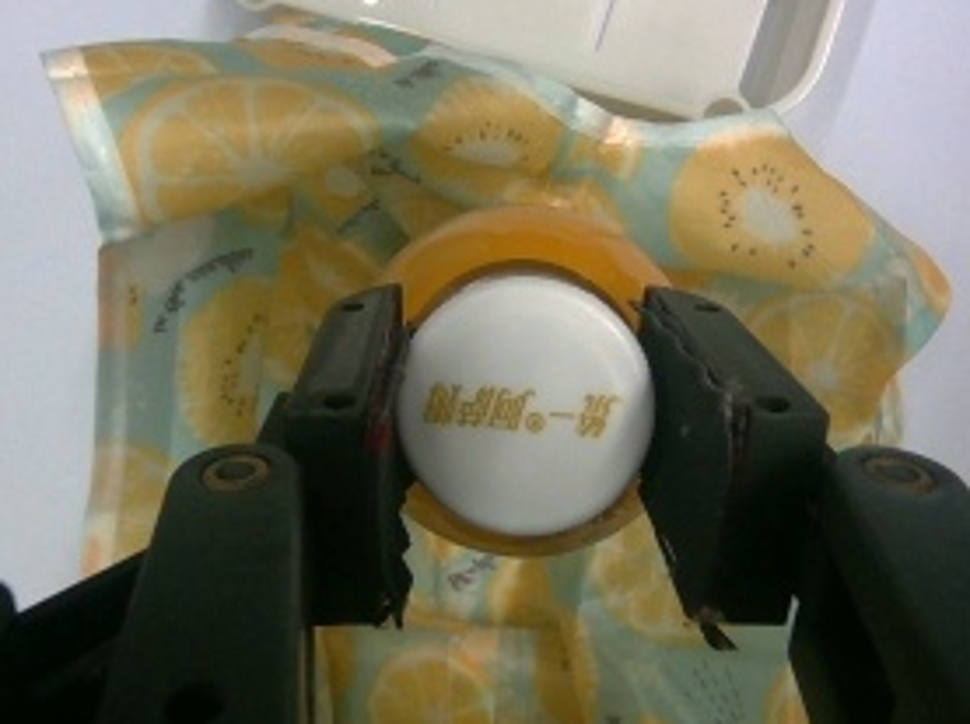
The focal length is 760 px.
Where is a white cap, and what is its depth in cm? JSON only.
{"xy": [527, 386], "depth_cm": 9.3}
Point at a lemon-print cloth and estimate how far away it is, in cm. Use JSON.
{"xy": [285, 148], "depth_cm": 15.7}
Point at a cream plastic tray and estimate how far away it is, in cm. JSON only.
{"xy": [667, 1], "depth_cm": 27.2}
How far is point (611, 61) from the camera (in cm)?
27.5
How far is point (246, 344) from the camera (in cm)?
20.6
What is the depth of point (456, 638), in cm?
25.7
